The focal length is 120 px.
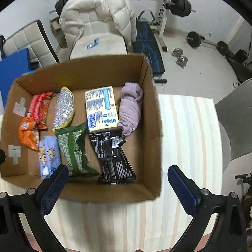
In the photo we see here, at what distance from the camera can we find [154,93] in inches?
6.91

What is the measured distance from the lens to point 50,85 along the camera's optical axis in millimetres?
247

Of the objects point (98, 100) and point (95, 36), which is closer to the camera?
point (98, 100)

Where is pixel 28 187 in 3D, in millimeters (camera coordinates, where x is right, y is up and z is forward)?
(-168, -107, 135)

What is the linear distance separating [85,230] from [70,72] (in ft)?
1.254

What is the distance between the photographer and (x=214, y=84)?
1.165 m

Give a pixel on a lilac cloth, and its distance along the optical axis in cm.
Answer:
[131,108], 23.1 cm

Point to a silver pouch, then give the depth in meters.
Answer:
(64, 108), 0.240 meters

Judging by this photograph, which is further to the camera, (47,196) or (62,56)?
(62,56)

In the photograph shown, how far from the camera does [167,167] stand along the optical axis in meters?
0.253

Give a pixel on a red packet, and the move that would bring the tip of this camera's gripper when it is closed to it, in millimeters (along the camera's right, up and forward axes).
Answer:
(39,109), offset (-204, 85, 112)

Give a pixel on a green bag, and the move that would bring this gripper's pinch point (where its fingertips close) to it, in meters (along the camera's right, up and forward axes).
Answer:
[74,151], offset (-0.085, -0.004, 0.074)

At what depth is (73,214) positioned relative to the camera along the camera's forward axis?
0.214 meters

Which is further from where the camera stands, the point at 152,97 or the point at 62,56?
the point at 62,56

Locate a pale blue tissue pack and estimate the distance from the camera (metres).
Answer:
(49,155), 0.196 metres

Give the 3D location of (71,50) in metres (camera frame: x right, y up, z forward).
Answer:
(-0.475, 0.690, 0.834)

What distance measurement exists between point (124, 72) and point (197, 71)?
4.673ft

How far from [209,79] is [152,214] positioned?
1607 millimetres

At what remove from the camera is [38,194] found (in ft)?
0.183

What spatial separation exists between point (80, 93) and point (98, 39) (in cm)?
75.3

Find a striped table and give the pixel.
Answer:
(186, 135)

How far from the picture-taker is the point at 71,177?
0.223 m

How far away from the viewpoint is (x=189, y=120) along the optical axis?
0.284 meters
